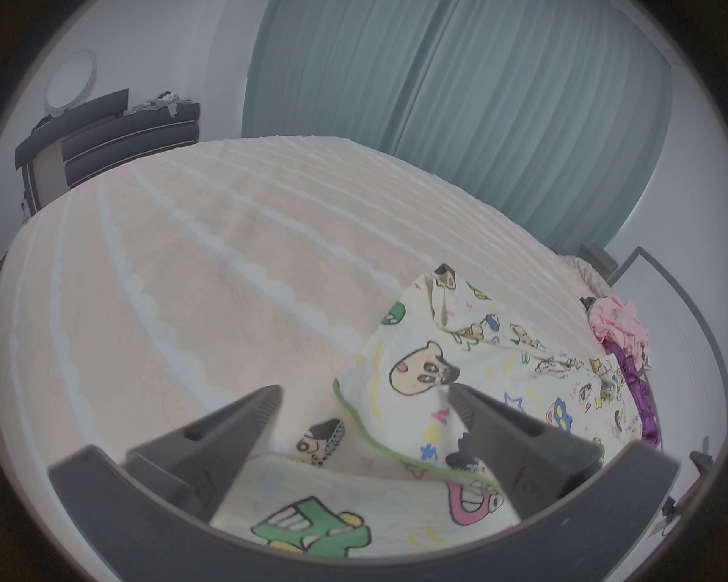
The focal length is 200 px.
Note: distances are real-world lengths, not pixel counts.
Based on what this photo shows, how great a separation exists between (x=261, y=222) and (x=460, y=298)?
0.216m

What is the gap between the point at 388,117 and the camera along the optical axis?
101.4 centimetres

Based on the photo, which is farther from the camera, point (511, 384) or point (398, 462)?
point (511, 384)

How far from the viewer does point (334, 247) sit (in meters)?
0.191

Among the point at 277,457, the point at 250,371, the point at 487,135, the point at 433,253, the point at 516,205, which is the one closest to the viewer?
the point at 277,457

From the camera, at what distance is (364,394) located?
4.11 inches

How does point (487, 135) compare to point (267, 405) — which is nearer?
point (267, 405)

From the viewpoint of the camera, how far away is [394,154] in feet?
3.766

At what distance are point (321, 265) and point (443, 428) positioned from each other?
151mm

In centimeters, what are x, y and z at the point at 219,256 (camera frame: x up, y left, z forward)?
(2.8, 11.7, 13.9)

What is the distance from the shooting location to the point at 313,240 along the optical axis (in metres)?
0.188

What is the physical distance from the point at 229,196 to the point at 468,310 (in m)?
0.301

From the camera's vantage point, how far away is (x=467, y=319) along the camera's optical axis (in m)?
0.164

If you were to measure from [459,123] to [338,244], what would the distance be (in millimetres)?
1332

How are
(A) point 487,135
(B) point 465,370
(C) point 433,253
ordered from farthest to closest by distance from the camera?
(A) point 487,135
(C) point 433,253
(B) point 465,370

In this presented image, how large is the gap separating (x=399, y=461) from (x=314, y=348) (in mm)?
81

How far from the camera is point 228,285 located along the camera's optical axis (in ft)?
0.408

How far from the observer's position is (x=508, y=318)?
19.2 centimetres

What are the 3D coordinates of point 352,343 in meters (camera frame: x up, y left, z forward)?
(-0.034, 0.007, 0.126)

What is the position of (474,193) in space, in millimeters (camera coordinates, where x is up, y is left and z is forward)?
(633, -733, 1094)

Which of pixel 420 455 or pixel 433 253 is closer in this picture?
pixel 420 455

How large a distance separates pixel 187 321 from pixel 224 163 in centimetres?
35.5

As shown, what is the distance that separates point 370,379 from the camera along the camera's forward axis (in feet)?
0.363
